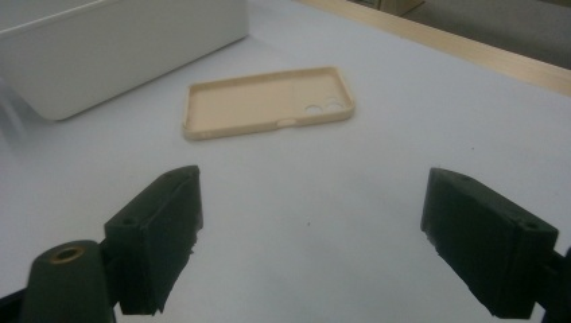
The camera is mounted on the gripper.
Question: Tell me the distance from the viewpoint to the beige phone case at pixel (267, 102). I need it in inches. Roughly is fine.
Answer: About 12 inches.

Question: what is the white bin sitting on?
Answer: it's sitting on the white tabletop.

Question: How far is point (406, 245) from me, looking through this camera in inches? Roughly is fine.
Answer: About 8 inches.

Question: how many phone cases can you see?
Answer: there is one phone case.

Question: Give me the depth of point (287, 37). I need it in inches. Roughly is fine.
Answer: About 15 inches.

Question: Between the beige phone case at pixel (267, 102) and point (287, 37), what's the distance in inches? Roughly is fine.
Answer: About 5 inches.

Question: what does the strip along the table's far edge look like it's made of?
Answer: it looks like light wood.

